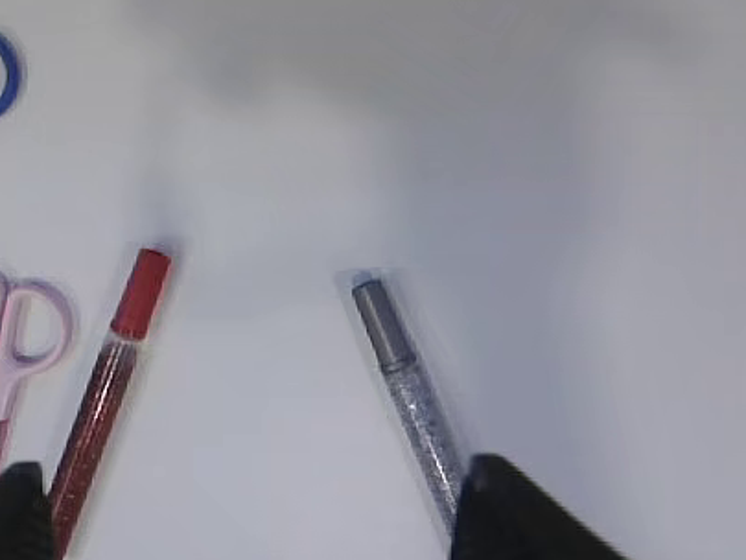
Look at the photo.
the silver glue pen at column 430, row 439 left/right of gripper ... right
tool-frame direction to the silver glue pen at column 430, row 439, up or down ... down
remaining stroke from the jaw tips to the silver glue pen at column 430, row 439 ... 172 millimetres
